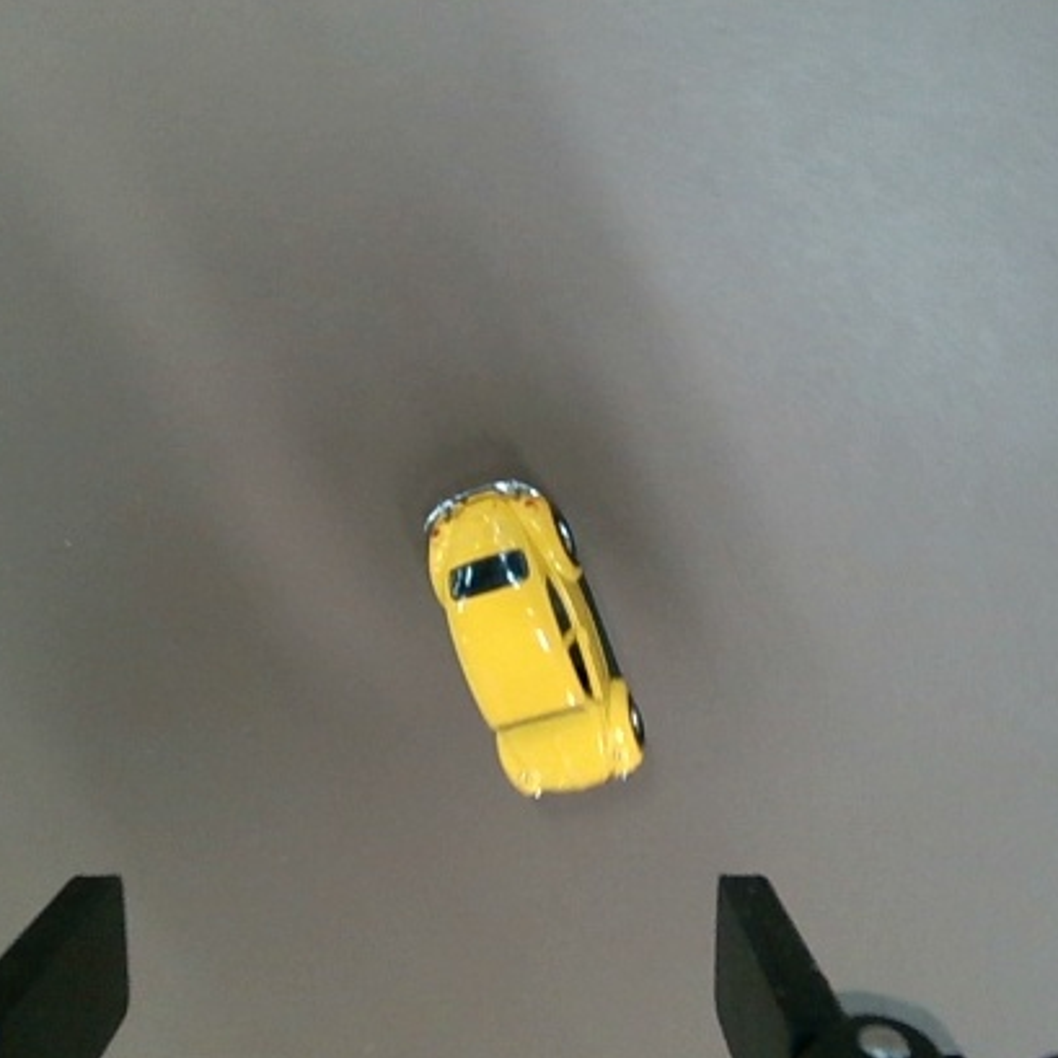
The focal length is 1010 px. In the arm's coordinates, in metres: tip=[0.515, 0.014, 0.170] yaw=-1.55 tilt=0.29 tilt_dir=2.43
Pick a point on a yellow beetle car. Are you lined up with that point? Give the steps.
Yellow beetle car: pixel (534, 647)
Spot straight below the gripper: (551, 569)
Error right in the image ~ -0.004 m
Error up in the image ~ -0.022 m
Image right, in the arm's axes = (cos(yaw), sin(yaw)) = (cos(-1.55), sin(-1.55)) = (0.021, -1.000)
Image up, in the arm's axes = (-sin(yaw), cos(yaw)) = (1.000, 0.021)
Move = error right * image right + error up * image up = -0.004 * (0.021, -1.000) + (-0.022) * (1.000, 0.021) = (-0.022, 0.004) m
New position = tip + move = (0.515, 0.014) + (-0.022, 0.004) = (0.493, 0.018) m
Length of the move = sqrt((-0.022)**2 + 0.004**2) = 0.022 m
Lined up (within 0.02 m)? 0.022 >= 0.02, so no
